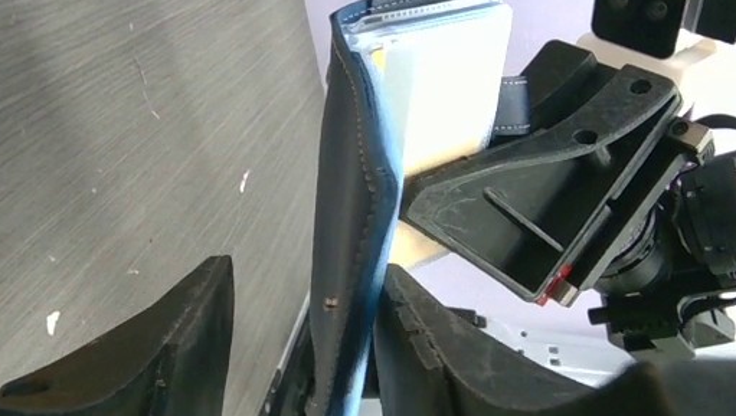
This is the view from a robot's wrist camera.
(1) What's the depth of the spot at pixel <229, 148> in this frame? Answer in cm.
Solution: 45.5 centimeters
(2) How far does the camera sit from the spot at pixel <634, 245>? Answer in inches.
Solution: 11.5 inches
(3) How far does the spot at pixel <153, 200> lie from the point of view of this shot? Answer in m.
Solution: 0.345 meters
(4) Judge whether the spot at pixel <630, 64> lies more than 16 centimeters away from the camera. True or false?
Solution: true
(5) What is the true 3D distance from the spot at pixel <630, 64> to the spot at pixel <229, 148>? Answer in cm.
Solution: 28.2 centimeters
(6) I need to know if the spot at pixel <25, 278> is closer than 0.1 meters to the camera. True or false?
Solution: false
